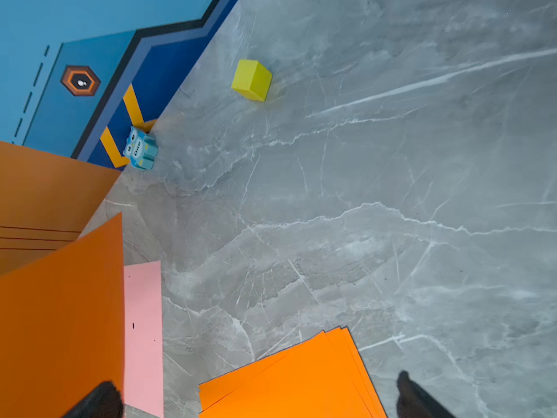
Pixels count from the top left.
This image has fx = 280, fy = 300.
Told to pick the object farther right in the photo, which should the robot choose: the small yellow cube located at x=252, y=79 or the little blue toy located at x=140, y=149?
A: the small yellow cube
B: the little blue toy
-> A
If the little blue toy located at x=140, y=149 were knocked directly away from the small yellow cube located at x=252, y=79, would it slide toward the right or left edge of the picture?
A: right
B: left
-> B
